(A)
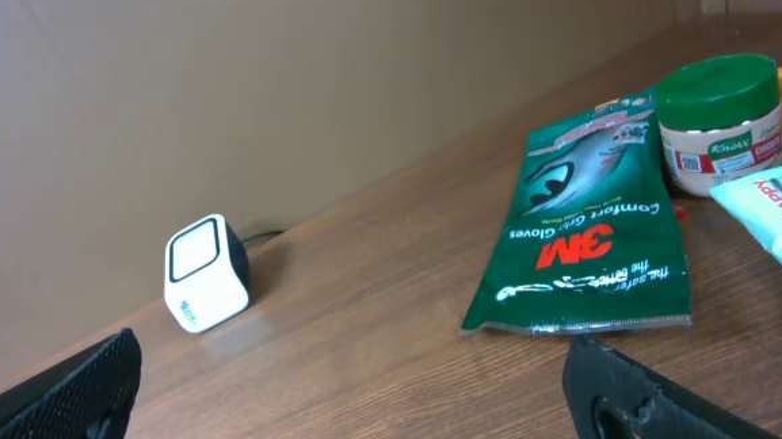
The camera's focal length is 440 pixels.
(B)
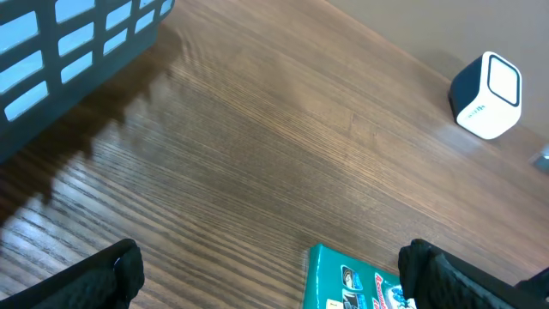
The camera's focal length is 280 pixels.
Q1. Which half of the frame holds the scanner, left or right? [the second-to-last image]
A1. left

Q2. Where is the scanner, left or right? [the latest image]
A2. right

